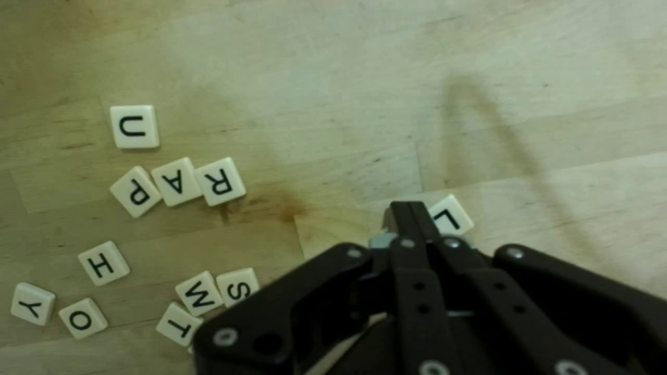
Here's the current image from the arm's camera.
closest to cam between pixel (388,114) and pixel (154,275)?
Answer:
pixel (388,114)
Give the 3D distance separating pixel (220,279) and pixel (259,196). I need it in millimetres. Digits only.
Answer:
47
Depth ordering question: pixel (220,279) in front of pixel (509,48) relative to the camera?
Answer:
No.
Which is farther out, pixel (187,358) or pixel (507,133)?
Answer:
pixel (507,133)
